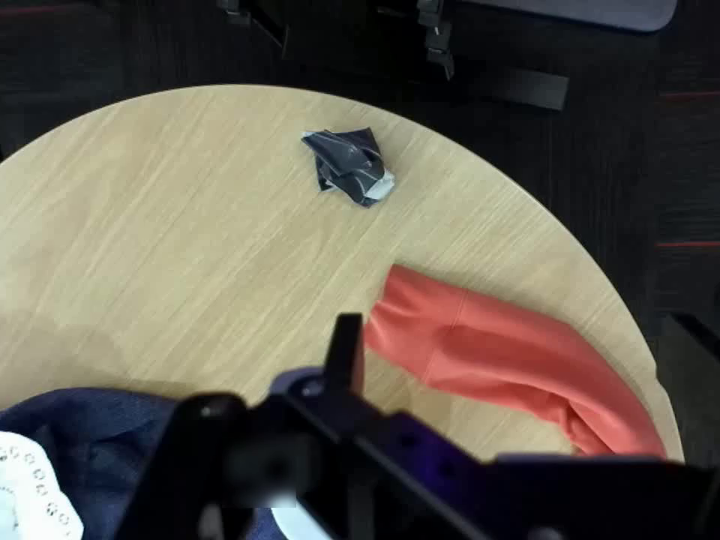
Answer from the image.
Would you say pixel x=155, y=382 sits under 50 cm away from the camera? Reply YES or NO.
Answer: NO
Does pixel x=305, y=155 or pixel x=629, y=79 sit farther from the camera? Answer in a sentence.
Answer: The more distant is pixel x=629, y=79.
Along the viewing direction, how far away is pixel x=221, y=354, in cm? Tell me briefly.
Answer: Estimated at 59.7 cm.
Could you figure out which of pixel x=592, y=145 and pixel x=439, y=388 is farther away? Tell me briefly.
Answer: Pixel x=592, y=145, by depth.
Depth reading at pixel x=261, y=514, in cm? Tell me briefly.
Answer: Roughly 57.8 cm from the viewpoint.
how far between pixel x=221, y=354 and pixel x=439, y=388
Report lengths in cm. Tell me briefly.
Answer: Close to 23.3 cm.
